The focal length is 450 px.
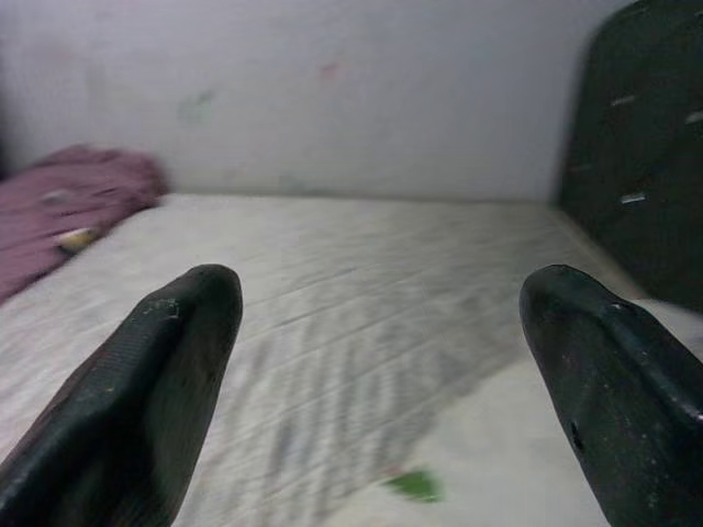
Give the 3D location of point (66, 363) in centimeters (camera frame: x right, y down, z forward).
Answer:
(-44.8, 15.8, 69.1)

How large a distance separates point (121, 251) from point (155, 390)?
1.111 meters

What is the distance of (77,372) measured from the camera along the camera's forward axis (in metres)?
0.062

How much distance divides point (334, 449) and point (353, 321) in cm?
27.8

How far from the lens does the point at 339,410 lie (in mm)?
607

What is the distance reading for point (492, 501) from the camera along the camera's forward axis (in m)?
0.337

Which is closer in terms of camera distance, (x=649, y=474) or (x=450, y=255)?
(x=649, y=474)

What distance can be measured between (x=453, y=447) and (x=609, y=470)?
0.356 metres

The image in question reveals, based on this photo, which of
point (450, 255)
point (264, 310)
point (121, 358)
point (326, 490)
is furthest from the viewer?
point (450, 255)

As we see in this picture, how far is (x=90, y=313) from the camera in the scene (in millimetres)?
820

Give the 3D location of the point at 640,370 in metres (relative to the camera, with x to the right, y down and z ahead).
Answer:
(0.041, 0.016, 0.064)

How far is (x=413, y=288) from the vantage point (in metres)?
0.898

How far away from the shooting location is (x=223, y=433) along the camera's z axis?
57.1 centimetres

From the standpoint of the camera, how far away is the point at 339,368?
26.91 inches

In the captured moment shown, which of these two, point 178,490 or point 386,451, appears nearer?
point 178,490

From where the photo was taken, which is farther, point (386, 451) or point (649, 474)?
point (386, 451)

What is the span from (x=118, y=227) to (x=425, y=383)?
0.931m

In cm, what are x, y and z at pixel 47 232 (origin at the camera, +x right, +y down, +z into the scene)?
(-73.9, -7.2, 107.2)

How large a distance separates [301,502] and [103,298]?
0.605 metres

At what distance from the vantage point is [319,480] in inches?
20.13

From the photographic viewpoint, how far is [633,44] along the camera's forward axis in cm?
93.4

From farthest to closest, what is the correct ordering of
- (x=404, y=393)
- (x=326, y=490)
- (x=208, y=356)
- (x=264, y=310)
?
1. (x=264, y=310)
2. (x=404, y=393)
3. (x=326, y=490)
4. (x=208, y=356)

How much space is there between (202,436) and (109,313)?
0.852 meters
